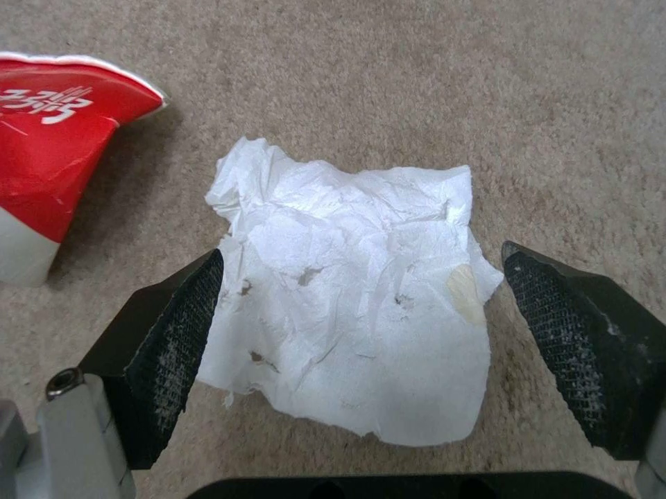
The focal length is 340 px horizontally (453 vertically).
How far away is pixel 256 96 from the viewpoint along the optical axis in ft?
0.685

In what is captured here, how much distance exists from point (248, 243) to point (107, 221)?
87 mm

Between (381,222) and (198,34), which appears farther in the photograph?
(198,34)

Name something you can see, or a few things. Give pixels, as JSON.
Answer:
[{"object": "crumpled white paper", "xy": [347, 297]}, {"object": "carpet", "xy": [416, 82]}]

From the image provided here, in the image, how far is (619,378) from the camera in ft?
0.257

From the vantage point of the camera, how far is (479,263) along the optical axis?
6.59 inches

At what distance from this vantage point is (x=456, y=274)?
146mm

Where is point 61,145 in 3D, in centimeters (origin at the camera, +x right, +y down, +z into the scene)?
(-12.0, -3.5, 14.7)

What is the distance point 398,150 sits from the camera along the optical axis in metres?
0.198

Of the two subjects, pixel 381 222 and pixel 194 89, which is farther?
pixel 194 89

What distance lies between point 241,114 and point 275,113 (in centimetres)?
2.1

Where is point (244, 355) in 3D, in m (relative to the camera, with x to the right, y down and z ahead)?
(-0.037, 0.033, 0.140)

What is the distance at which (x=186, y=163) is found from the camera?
193 millimetres

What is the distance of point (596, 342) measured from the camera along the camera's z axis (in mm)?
84

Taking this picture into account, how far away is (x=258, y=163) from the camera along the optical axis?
0.162m

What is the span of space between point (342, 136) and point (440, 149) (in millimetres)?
59

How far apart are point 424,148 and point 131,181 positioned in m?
0.168
